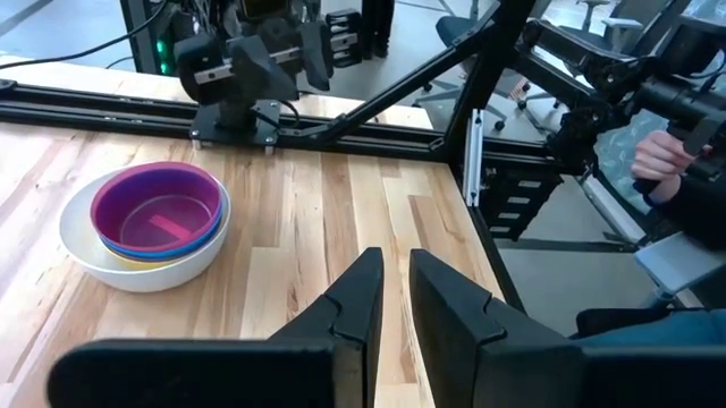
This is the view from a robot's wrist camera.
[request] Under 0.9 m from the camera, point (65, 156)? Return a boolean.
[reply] true
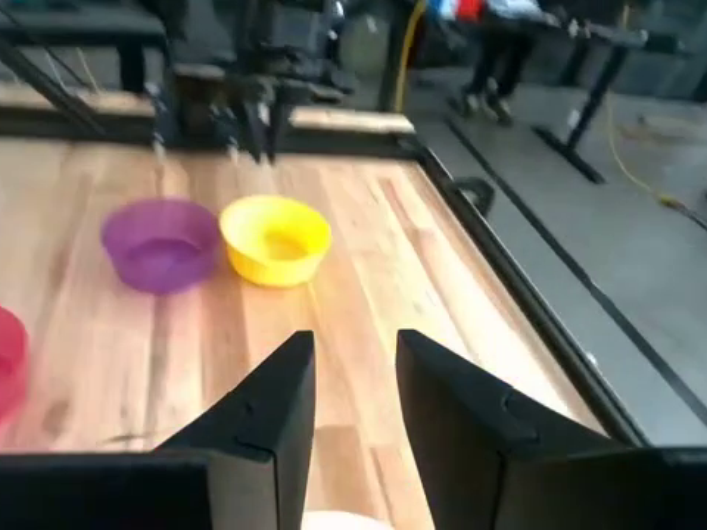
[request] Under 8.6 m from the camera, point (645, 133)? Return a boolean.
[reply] true
